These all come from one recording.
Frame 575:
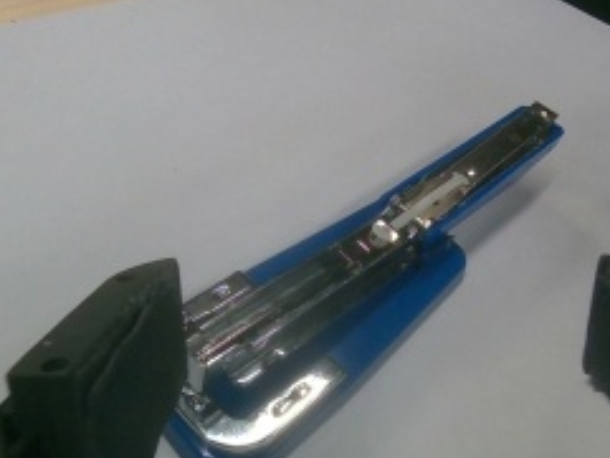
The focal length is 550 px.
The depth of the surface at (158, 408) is 0.084 m.
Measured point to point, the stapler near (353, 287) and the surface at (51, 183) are 0.131 m apart.
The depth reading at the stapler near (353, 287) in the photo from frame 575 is 0.181 m.
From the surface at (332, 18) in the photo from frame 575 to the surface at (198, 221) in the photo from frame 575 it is 0.208 m.
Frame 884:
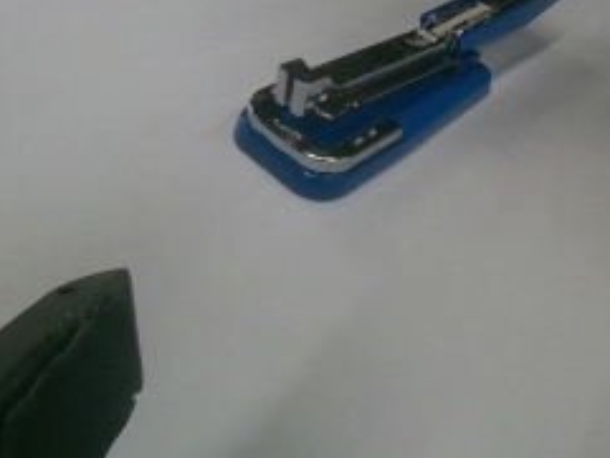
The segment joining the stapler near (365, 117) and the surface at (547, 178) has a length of 0.088 m.
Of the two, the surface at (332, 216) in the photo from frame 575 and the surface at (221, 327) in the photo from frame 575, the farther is the surface at (332, 216) in the photo from frame 575.
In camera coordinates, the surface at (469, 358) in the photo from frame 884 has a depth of 0.174 m.
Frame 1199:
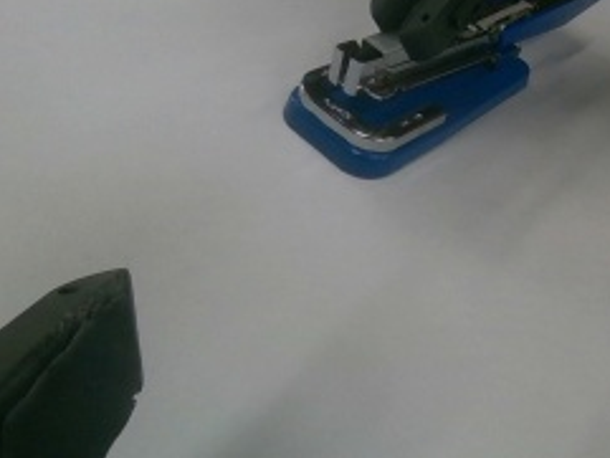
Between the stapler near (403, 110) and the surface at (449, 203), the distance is 0.044 m.
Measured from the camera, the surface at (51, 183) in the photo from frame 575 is 0.226 m away.
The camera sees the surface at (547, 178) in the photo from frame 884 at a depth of 0.241 m.
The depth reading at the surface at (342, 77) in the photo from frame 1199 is 0.215 m.
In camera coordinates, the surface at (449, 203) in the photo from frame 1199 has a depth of 0.221 m.
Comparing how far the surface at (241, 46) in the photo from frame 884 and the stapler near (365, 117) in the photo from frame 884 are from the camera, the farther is the surface at (241, 46) in the photo from frame 884.
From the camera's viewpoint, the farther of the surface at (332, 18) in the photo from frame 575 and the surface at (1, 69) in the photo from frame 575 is the surface at (332, 18) in the photo from frame 575.
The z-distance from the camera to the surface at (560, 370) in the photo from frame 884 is 0.175 m.
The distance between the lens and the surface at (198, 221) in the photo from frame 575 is 0.225 m.
